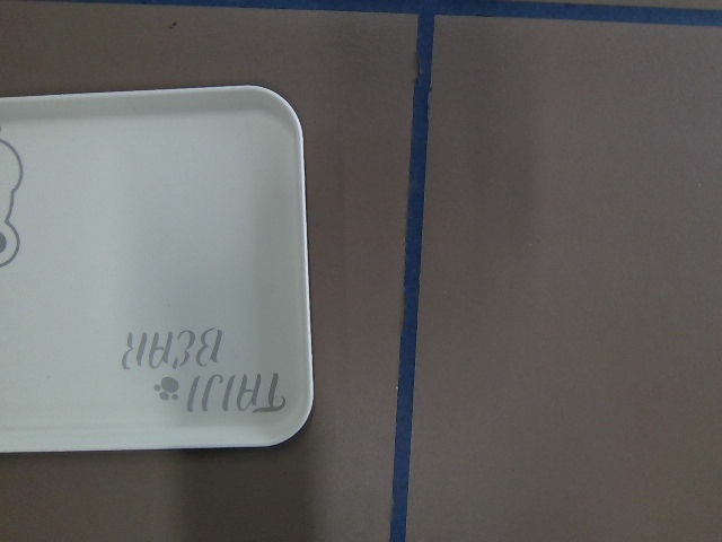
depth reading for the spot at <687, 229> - 33 centimetres
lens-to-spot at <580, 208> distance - 33 centimetres
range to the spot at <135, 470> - 34 centimetres
